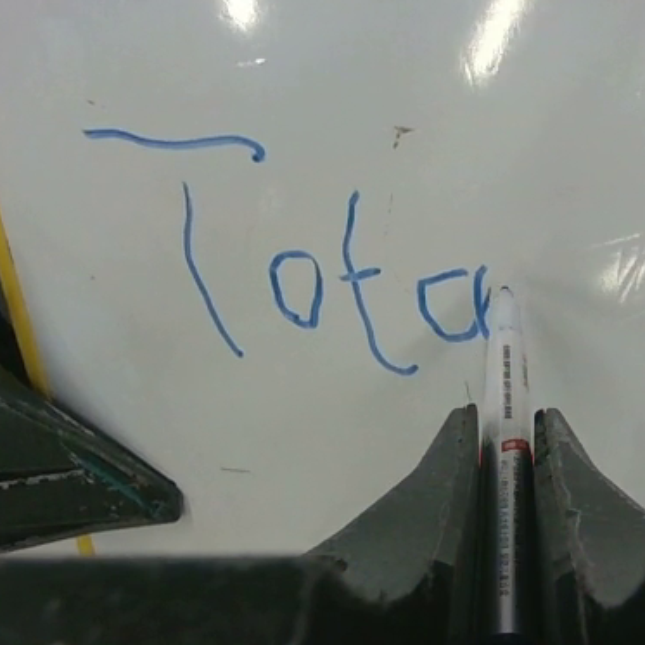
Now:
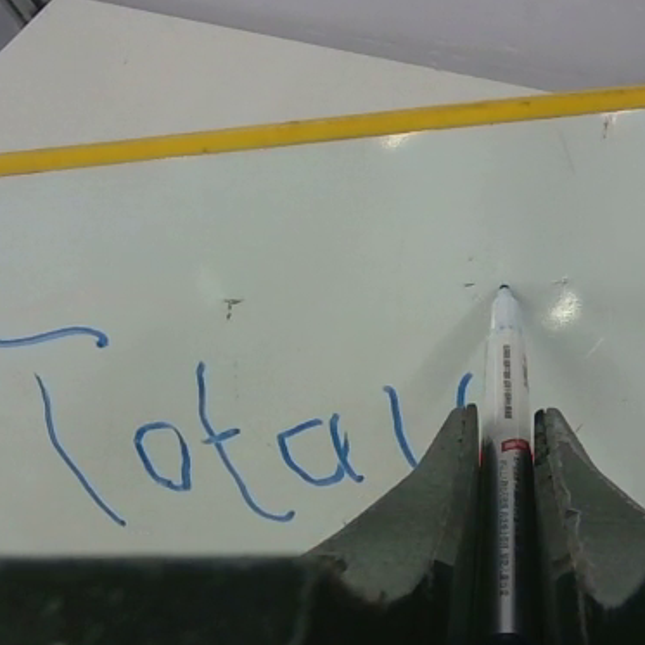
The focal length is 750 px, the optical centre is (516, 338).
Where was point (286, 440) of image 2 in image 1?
[426, 287]
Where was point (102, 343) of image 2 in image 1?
[259, 157]
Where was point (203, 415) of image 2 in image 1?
[345, 250]
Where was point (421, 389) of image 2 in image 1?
[577, 250]
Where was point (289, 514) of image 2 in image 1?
[412, 368]
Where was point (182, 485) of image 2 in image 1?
[309, 321]
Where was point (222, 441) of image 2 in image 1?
[359, 280]
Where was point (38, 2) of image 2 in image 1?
out of view
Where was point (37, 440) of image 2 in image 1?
[171, 254]
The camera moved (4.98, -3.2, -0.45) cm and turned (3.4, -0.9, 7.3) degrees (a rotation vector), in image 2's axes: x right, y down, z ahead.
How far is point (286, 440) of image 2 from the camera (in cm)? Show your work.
Same point in image 1: (426, 287)
Lens distortion: small
With the camera's turn undone = (426, 287) rotated by (-3.4, 0.9, -7.3) degrees = (435, 343)
Disparity in x = 435 − 286 = 149 px
Pixels from centre = 435 − 516 = -81 px
Depth = (focal length × move right − pixels from centre × move ahead) / disparity = (750 × 4.98 − (-81) × (-0.45)) / 149 = (3735 − 36.45) / 149 = 3698.55 / 149 = 24.8 cm
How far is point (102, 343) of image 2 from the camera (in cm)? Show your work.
Same point in image 1: (259, 157)
Lens distortion: small
With the camera's turn undone = (259, 157) rotated by (-3.4, 0.9, -7.3) degrees = (257, 237)
Disparity in x = 257 − 102 = 155 px
Pixels from centre = 257 − 516 = -259 px
Depth = (focal length × move right − pixels from centre × move ahead) / disparity = (750 × 4.98 − (-259) × (-0.45)) / 155 = (3735 − 116.55) / 155 = 3618.45 / 155 = 23.3 cm
